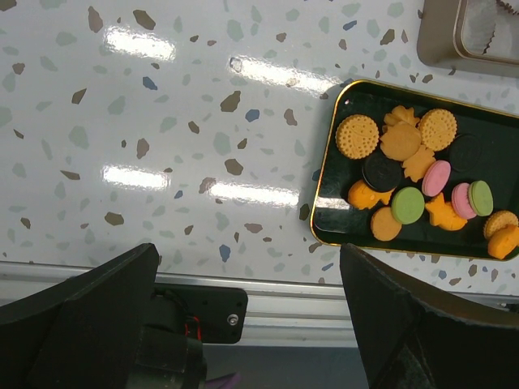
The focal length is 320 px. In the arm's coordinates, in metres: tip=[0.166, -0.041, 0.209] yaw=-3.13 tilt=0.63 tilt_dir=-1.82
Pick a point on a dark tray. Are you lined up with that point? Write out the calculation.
Dark tray: at (337, 223)
Going straight down, the gripper lands at: (220, 176)
Gap right in the image ≈ 0.136 m
Gap up in the image ≈ -0.062 m
Image right, in the arm's axes = (cos(yaw), sin(yaw)) = (cos(-3.13), sin(-3.13)) = (-1.000, -0.012)
Image up, in the arm's axes = (-sin(yaw), cos(yaw)) = (0.012, -1.000)
Move = gap right × image right + gap up × image up = 0.136 × (-1.000, -0.012) + (-0.062) × (0.012, -1.000) = (-0.137, 0.060) m
Goal = tip + move = (0.166, -0.041) + (-0.137, 0.060) = (0.029, 0.019) m
Length of the move = √((-0.137)² + 0.060²) = 0.150 m
Lined up (within 0.02 m)? 0.150 ≥ 0.02, so no
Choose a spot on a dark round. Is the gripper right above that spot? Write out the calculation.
Dark round: at (381, 170)
Going straight down, the gripper lands at: (220, 176)
Gap right in the image ≈ 0.171 m
Gap up in the image ≈ 0.006 m
Image right, in the arm's axes = (cos(yaw), sin(yaw)) = (cos(-3.13), sin(-3.13)) = (-1.000, -0.012)
Image up, in the arm's axes = (-sin(yaw), cos(yaw)) = (0.012, -1.000)
Move = gap right × image right + gap up × image up = 0.171 × (-1.000, -0.012) + 0.006 × (0.012, -1.000) = (-0.171, -0.008) m
Goal = tip + move = (0.166, -0.041) + (-0.171, -0.008) = (-0.005, -0.049) m
Length of the move = √((-0.171)² + (-0.008)²) = 0.171 m
Lined up (within 0.02 m)? 0.171 ≥ 0.02, so no
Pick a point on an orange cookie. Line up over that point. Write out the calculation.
Orange cookie: at (358, 131)
Going straight down, the gripper lands at: (220, 176)
Gap right in the image ≈ 0.147 m
Gap up in the image ≈ 0.047 m
Image right, in the arm's axes = (cos(yaw), sin(yaw)) = (cos(-3.13), sin(-3.13)) = (-1.000, -0.012)
Image up, in the arm's axes = (-sin(yaw), cos(yaw)) = (0.012, -1.000)
Move = gap right × image right + gap up × image up = 0.147 × (-1.000, -0.012) + 0.047 × (0.012, -1.000) = (-0.146, -0.049) m
Goal = tip + move = (0.166, -0.041) + (-0.146, -0.049) = (0.020, -0.090) m
Length of the move = √((-0.146)² + (-0.049)²) = 0.154 m
Lined up before moving (within 0.02 m)? 0.154 ≥ 0.02, so no
